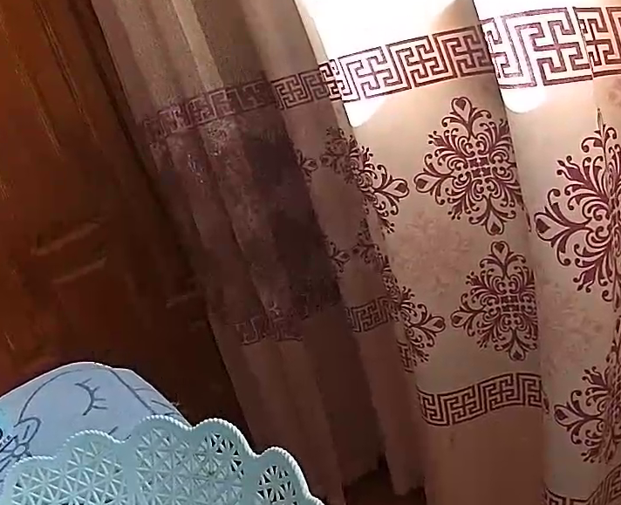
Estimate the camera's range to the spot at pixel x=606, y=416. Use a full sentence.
Along the camera's viewing axis, the spot at pixel x=606, y=416 is 0.387 m out.
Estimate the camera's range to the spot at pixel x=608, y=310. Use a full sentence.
Along the camera's viewing axis, the spot at pixel x=608, y=310 is 0.357 m out.
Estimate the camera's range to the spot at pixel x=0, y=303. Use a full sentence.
Along the camera's viewing axis, the spot at pixel x=0, y=303 is 1.169 m out.
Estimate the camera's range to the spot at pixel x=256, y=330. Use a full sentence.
Along the camera's viewing axis, the spot at pixel x=256, y=330 is 0.983 m out.
